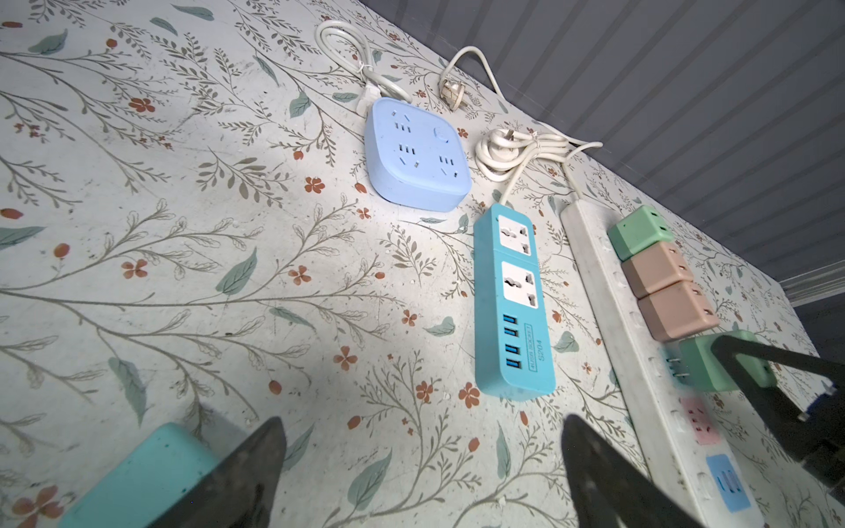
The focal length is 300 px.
If crop_x is updated from the teal power strip near (515, 364)'s center x to the white power strip near (691, 460)'s center x, does the crop move toward the left or right?
Answer:
right
If columns are counted from the image's left edge, is the teal power strip near (515, 364)'s column number minus the white power strip near (691, 460)'s negative or positive?
Answer:
negative
If a banner gradually covered the image from the top down, which of the white power strip near (691, 460) or the teal power strip near (515, 364) would be hidden first?
Answer:
the teal power strip
